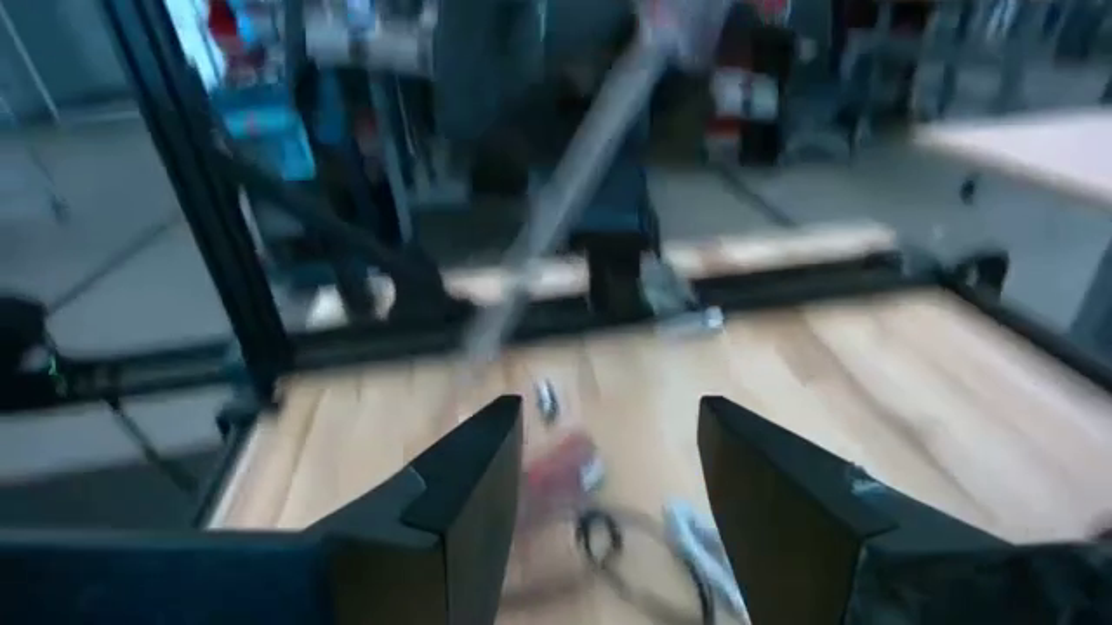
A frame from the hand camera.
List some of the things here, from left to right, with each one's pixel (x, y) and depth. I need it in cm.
- small silver metal part: [548, 405], 49.6 cm
- red plastic object: [560, 481], 41.9 cm
- small silver metal part: [593, 471], 42.8 cm
- light blue tool: [692, 533], 36.5 cm
- small silver metal part: [709, 320], 58.5 cm

